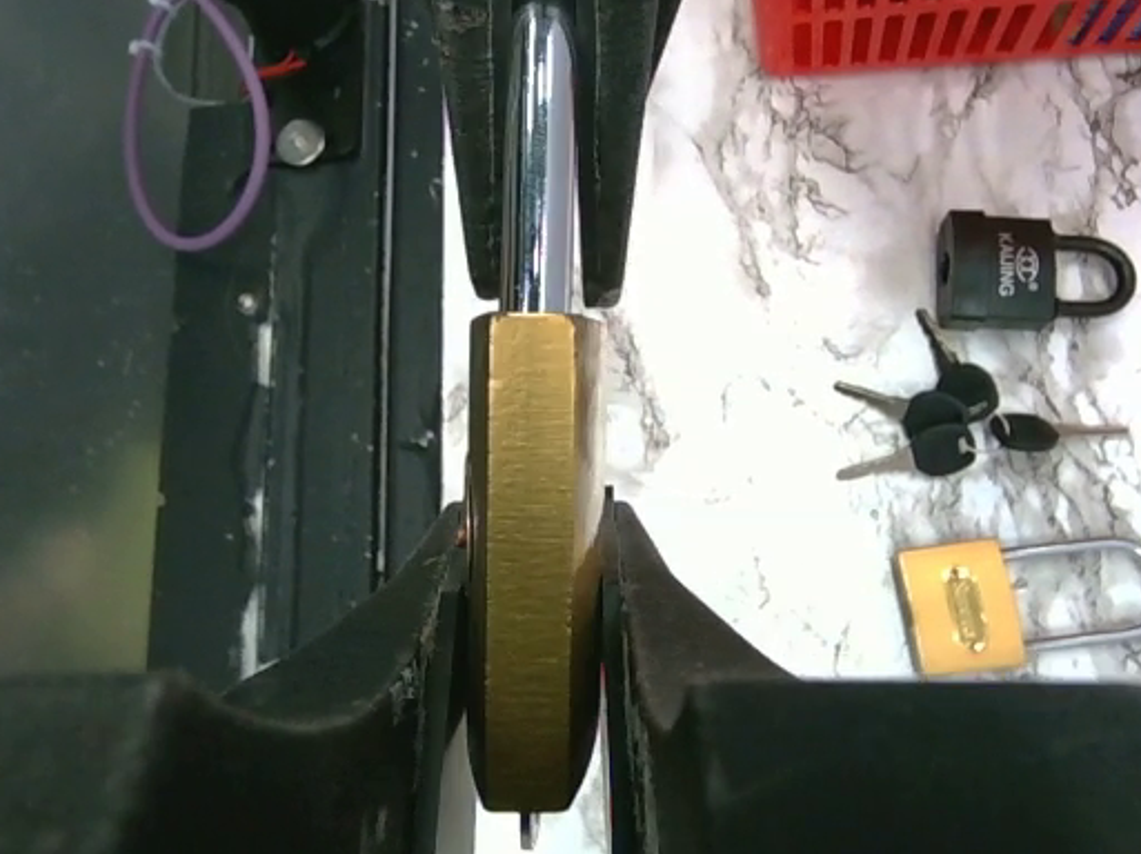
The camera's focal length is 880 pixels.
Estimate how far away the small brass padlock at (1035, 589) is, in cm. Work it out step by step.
Actual size ≈ 4.6 cm
Opposite edges: (1032, 546), (1041, 650)
Apparent size = √((1041 − 1032)² + (650 − 546)²) = 104 px
Distance from the camera = focal length × actual size ÷ apparent size = 880 × 4.6 ÷ 104 = 38.9 cm
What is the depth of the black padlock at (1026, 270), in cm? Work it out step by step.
Actual size ≈ 9.0 cm
Opposite edges: (937, 270), (1133, 270)
Apparent size = 1133 − 937 = 196 px
Distance from the camera = focal length × actual size ÷ apparent size = 880 × 9.0 ÷ 196 = 40.4 cm
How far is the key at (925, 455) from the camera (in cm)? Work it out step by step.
Actual size ≈ 5.6 cm
Opposite edges: (854, 479), (972, 440)
Apparent size = √((972 − 854)² + (479 − 440)²) = 124 px
Distance from the camera = focal length × actual size ÷ apparent size = 880 × 5.6 ÷ 124 = 39.7 cm
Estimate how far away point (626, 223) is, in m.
0.108
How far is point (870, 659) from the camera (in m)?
0.400
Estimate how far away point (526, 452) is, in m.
0.093
